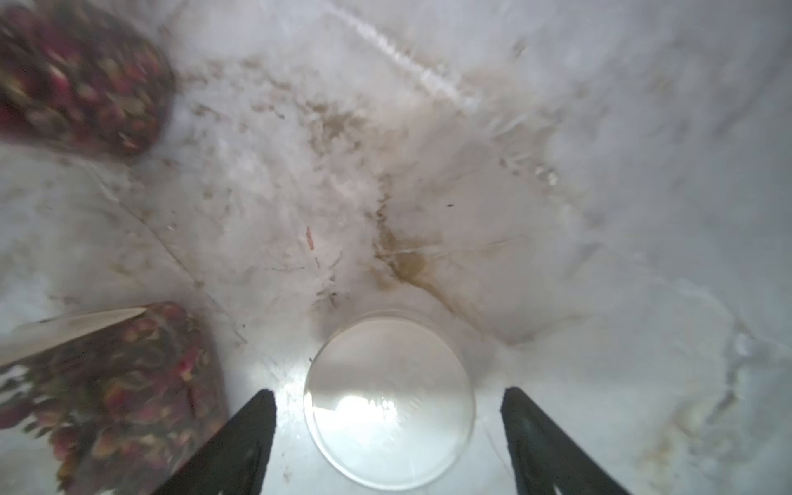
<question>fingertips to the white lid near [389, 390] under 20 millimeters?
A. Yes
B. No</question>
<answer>A.</answer>
